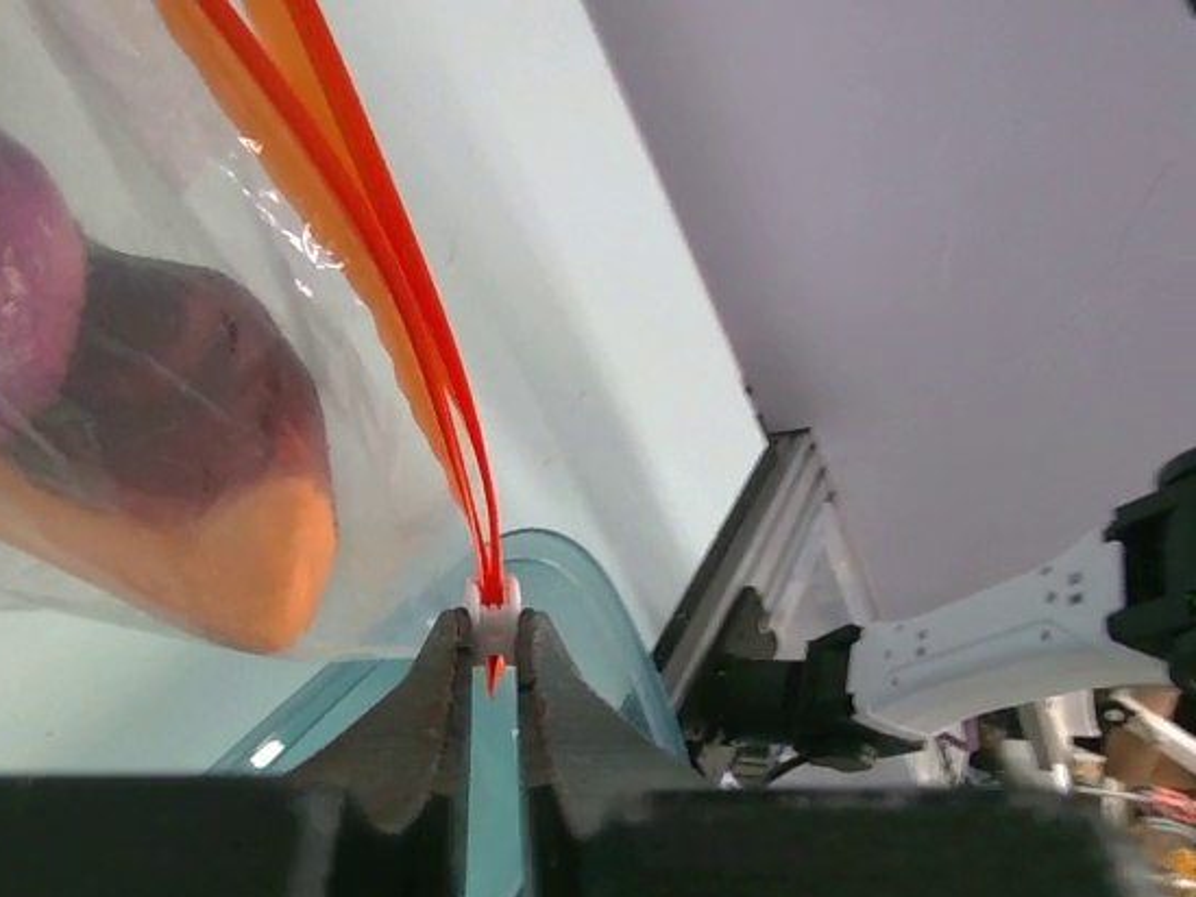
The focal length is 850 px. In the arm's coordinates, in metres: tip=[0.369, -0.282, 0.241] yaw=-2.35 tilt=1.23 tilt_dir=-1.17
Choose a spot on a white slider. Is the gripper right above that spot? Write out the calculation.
White slider: at (493, 621)
Spot straight below the gripper: (495, 630)
Gap right in the picture ~ -0.005 m
Gap up in the picture ~ 0.001 m
Picture right, in the arm's axes = (cos(yaw), sin(yaw)) = (cos(-2.35), sin(-2.35)) = (-0.703, -0.711)
Picture up, in the arm's axes = (-sin(yaw), cos(yaw)) = (0.711, -0.703)
Move = gap right * picture right + gap up * picture up = -0.005 * (-0.703, -0.711) + 0.001 * (0.711, -0.703) = (0.004, 0.003) m
Target = tip + move = (0.369, -0.282) + (0.004, 0.003) = (0.373, -0.279) m
Length of the move = sqrt(0.004**2 + 0.003**2) = 0.005 m
Lined up (within 0.02 m)? 0.005 < 0.02, so yes
